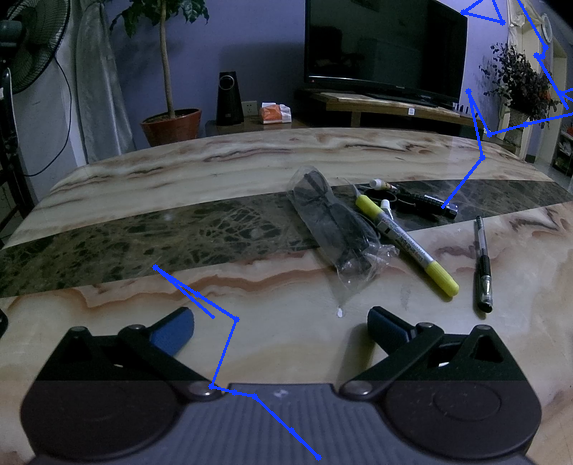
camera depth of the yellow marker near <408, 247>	7.7 inches
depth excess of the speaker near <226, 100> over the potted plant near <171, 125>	7.4 inches
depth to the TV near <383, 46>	37.3 inches
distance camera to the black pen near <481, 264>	7.1 inches
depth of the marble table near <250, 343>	5.7 inches
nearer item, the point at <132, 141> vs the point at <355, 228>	the point at <355, 228>
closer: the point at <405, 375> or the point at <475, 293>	the point at <405, 375>
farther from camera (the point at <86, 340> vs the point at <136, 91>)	the point at <136, 91>
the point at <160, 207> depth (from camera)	10.5 inches
